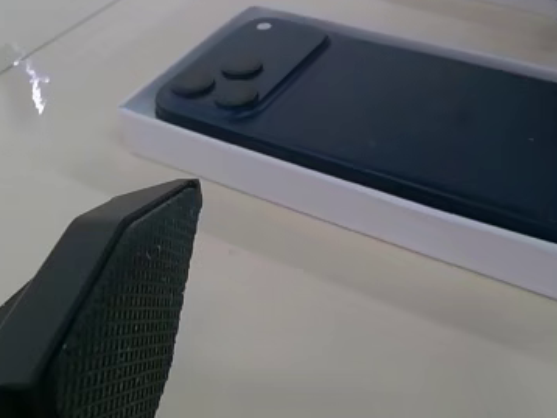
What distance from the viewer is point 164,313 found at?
0.292 ft

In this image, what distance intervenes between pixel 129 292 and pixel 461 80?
173mm

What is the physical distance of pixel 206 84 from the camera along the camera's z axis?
8.87 inches

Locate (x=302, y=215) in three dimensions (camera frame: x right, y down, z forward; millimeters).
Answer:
(8, 2, 207)

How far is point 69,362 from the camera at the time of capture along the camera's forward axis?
6.4 centimetres

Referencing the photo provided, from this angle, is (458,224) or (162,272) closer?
(162,272)

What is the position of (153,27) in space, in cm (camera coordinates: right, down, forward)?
(-6.2, -9.1, 30.7)

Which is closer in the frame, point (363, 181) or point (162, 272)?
point (162, 272)

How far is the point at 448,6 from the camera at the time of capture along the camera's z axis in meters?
0.30

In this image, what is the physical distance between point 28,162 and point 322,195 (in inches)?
4.60

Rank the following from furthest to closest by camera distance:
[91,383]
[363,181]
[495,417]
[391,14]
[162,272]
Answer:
[391,14]
[363,181]
[495,417]
[162,272]
[91,383]

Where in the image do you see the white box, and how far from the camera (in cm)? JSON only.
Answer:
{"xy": [369, 219], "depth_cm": 19.1}

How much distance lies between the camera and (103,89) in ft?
0.89

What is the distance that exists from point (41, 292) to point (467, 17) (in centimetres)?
26.9

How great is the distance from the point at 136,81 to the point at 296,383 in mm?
165

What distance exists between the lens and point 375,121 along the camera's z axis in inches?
8.04

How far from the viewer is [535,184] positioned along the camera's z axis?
17.6cm

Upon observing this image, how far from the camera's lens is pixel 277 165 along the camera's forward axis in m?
0.20
